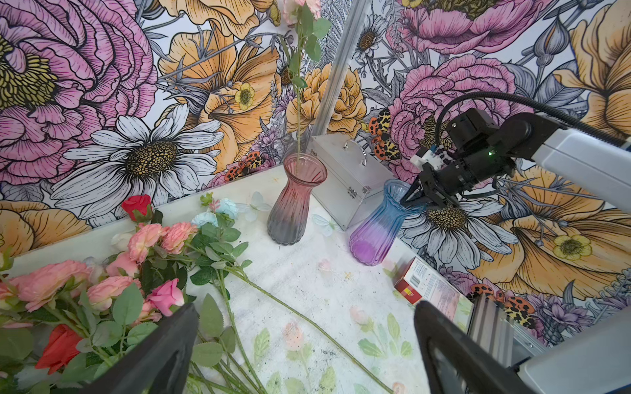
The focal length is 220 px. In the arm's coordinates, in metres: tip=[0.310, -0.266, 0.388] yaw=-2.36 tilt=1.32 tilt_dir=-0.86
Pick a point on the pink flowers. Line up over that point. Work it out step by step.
Pink flowers: at (147, 238)
Going straight down, the gripper lands: below the image
Error right in the image ≈ -0.219 m
Error up in the image ≈ 0.211 m
Image right, in the arm's axes = (cos(yaw), sin(yaw)) = (cos(-2.36), sin(-2.36)) = (-0.710, -0.704)
Image up, in the arm's axes = (-sin(yaw), cos(yaw)) = (0.704, -0.710)
Move = error right × image right + error up × image up = -0.219 × (-0.710, -0.704) + 0.211 × (0.704, -0.710) = (0.304, 0.004) m
Target = tip + move = (0.310, -0.266) + (0.304, 0.004) = (0.614, -0.262) m
Distance to move = √(0.304² + 0.004²) = 0.304 m
Lined up before the move (within 0.02 m)? 0.304 ≥ 0.02, so no
